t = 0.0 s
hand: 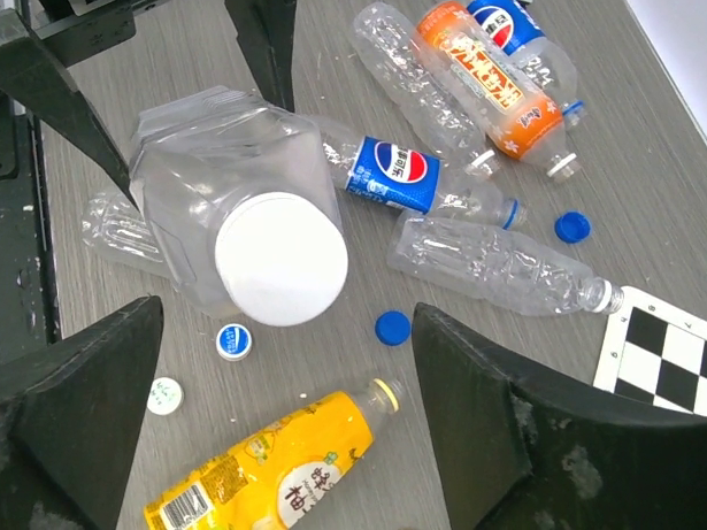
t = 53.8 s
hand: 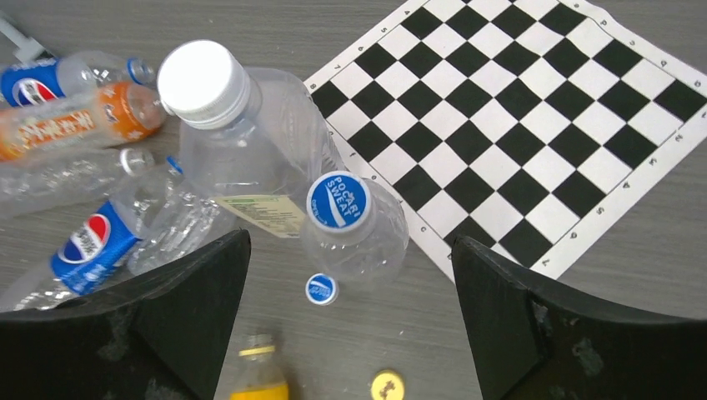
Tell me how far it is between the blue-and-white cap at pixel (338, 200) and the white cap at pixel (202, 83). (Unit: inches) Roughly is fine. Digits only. 3
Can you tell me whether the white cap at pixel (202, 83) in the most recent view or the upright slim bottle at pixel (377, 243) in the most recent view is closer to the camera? white cap
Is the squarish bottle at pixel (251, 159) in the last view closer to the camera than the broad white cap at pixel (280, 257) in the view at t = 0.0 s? no
